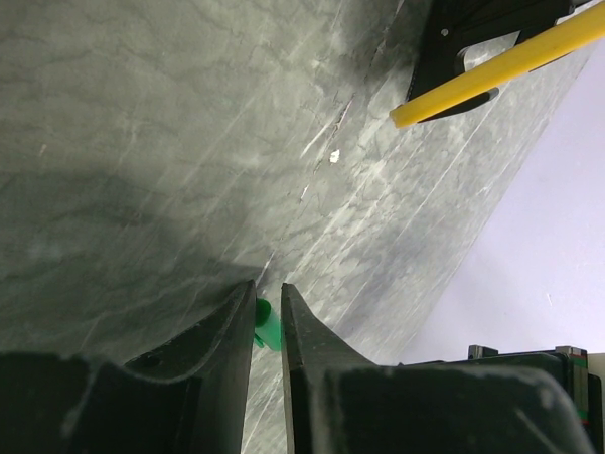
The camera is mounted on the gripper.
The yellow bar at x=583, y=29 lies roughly eleven centimetres from the fingertips.
